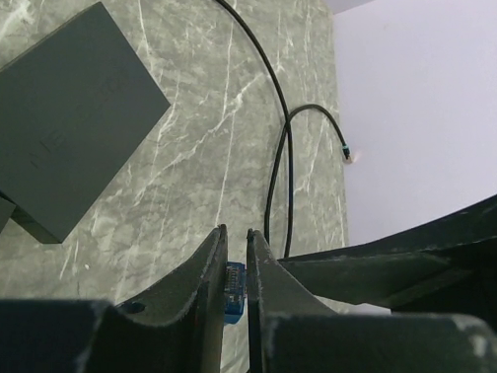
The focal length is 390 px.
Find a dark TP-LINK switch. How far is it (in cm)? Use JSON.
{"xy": [48, 129], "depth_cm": 25.3}
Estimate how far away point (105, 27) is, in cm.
29.7
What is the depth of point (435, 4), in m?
0.732
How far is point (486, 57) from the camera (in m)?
0.684
